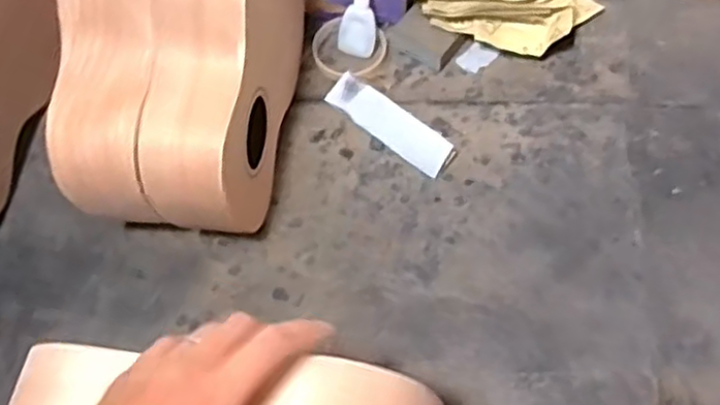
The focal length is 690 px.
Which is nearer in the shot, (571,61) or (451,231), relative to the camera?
(451,231)

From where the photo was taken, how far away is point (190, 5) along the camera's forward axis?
22.82 inches

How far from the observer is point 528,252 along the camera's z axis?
0.680 metres

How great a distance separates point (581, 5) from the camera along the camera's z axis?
2.583 feet

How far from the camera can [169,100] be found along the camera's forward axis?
22.63 inches

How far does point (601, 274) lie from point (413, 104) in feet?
0.891

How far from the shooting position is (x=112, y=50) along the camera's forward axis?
0.601 meters

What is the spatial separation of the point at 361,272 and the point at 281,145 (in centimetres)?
16.7

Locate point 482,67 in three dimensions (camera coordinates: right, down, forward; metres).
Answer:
(0.143, -0.155, 0.775)

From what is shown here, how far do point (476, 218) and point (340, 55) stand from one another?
25.6 cm

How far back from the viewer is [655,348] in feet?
2.054

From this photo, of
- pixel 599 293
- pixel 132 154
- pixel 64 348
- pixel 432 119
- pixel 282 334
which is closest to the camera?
pixel 282 334

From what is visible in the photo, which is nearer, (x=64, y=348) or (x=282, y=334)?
(x=282, y=334)

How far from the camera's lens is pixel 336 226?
0.709 meters

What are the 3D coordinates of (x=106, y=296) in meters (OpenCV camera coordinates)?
(-0.237, 0.088, 0.696)

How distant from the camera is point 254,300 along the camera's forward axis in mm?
685

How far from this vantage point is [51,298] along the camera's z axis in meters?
0.697

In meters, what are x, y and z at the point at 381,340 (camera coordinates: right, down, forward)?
(0.024, 0.130, 0.659)

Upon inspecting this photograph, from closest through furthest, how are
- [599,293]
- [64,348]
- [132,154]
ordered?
[64,348] < [132,154] < [599,293]

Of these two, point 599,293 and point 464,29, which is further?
point 464,29

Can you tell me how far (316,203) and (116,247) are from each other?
19.8cm

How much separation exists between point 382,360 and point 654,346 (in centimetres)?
25.5

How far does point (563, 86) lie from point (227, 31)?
387mm
